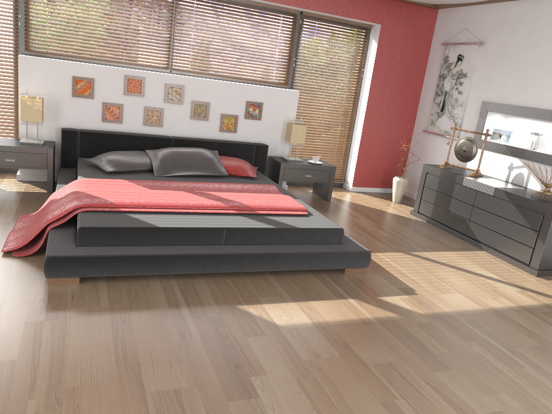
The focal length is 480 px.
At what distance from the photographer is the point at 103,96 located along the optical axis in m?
4.82

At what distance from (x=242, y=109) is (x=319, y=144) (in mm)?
1269

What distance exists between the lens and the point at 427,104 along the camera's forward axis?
6194 mm

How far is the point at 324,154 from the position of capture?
6271mm

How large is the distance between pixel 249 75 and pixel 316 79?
34.0 inches

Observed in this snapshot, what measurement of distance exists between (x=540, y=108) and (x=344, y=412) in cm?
396

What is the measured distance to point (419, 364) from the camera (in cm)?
247

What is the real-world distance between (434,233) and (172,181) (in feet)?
8.87

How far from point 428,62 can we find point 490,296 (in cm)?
372

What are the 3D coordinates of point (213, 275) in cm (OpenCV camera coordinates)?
(-42, 46, 319)

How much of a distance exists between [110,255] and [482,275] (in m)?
2.89

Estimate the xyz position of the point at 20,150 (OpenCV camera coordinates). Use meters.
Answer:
(-2.29, -0.51, 4.29)

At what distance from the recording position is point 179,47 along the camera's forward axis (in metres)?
5.20

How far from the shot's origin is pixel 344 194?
6.12 meters

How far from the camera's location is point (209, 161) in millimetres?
4623

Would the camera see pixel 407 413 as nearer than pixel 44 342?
Yes

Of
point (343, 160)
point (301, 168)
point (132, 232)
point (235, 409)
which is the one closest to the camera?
point (235, 409)

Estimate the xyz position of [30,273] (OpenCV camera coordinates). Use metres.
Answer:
(-1.47, 0.40, 2.87)

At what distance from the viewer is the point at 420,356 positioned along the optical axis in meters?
2.55

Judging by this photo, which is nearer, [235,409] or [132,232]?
[235,409]

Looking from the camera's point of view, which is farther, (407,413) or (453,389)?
(453,389)

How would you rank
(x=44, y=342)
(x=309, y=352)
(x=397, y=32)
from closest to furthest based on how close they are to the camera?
(x=44, y=342)
(x=309, y=352)
(x=397, y=32)

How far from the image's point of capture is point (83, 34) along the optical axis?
15.9ft
